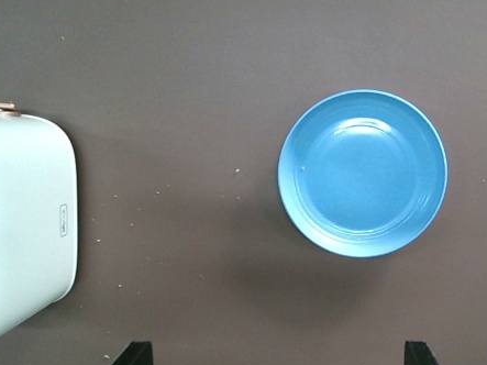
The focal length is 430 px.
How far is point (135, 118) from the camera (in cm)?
51.4
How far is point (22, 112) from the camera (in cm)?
51.3
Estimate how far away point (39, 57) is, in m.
0.504
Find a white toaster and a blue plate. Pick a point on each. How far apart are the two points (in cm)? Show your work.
White toaster: pixel (13, 162), depth: about 40.6 cm
Blue plate: pixel (363, 163), depth: about 51.5 cm
Gap in the image plane: about 35.0 cm
Depth gap = 51.5 - 40.6 = 10.9 cm
Straight-line distance = sqrt(gap in the image plane^2 + depth gap^2) = sqrt(35.0^2 + 10.9^2) = 36.7 cm
